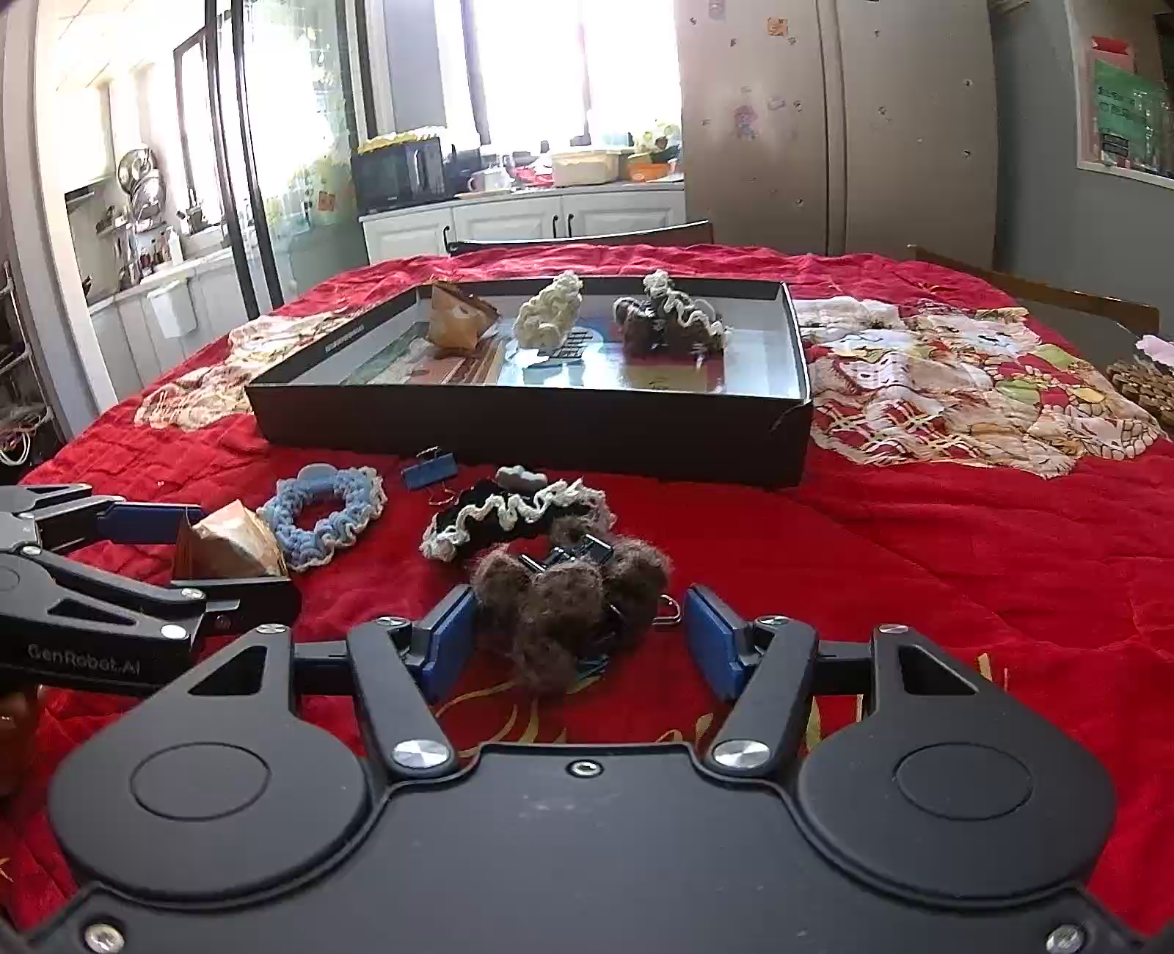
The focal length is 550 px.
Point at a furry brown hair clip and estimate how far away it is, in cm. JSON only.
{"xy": [585, 604], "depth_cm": 13.3}
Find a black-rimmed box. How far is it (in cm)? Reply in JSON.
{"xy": [373, 389], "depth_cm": 26.3}
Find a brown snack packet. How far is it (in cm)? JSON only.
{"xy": [230, 544], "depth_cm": 16.9}
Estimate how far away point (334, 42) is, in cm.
172.9
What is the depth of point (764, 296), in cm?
38.6
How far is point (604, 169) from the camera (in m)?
1.836
